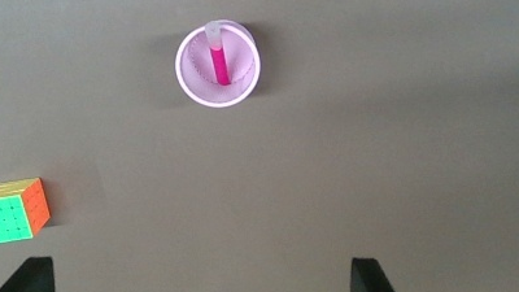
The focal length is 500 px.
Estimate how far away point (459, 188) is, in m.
0.66
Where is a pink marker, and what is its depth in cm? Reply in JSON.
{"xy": [212, 29], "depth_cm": 54.5}
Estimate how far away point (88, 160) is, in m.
0.67
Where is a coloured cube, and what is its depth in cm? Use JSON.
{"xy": [13, 210], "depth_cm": 63.5}
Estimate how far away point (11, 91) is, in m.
0.66
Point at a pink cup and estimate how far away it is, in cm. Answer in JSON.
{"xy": [195, 66], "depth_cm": 61.6}
